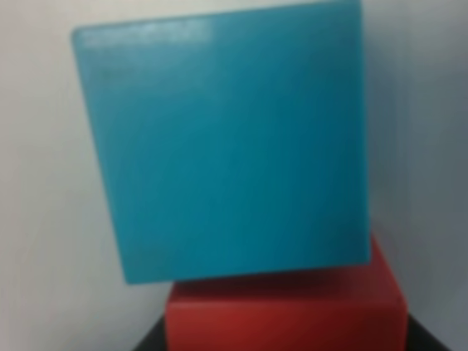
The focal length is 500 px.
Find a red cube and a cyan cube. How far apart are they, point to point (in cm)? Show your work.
Red cube: at (285, 332), depth ≈ 9.6 cm
Cyan cube: at (229, 141), depth ≈ 7.9 cm
Gap in the image plane ≈ 3.6 cm
Depth gap = 9.6 − 7.9 = 1.7 cm
Total distance = √(gap in the image plane² + depth gap²) = √(3.6² + 1.7²) = 4.0 cm
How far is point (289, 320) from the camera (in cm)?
9.5
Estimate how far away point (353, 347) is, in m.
0.10
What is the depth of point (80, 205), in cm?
12.1
